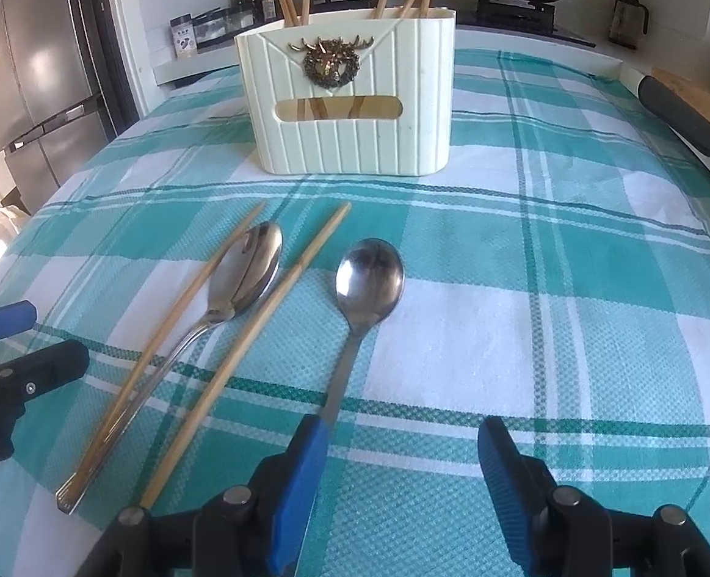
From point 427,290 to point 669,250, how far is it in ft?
0.619

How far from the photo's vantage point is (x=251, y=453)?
145 mm

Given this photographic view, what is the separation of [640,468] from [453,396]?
3.70 inches

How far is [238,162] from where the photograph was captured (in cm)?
33.4

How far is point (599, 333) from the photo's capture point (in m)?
0.164

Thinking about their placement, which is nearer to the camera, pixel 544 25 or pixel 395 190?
pixel 395 190

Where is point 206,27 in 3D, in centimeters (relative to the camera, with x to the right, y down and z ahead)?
(-40.2, -67.3, 73.8)

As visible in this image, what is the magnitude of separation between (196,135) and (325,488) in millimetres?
434

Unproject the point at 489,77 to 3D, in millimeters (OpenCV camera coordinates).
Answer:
(192, -327, 478)

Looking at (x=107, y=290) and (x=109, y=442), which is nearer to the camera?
(x=109, y=442)

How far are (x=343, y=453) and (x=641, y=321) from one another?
174 mm

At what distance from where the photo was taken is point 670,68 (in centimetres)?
55.0

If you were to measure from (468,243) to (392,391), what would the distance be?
10.9 cm

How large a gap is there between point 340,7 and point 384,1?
0.665 meters

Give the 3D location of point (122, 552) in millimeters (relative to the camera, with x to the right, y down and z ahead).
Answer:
(-51, 51, 52)

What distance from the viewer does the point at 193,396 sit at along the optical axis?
167mm

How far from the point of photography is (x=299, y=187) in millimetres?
283

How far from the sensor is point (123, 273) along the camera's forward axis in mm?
245

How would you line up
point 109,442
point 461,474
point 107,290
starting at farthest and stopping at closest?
point 107,290 > point 109,442 > point 461,474

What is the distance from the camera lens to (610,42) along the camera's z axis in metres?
0.725

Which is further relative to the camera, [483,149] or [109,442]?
[483,149]

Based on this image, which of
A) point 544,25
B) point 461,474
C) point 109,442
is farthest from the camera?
point 544,25

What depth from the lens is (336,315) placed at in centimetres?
19.3
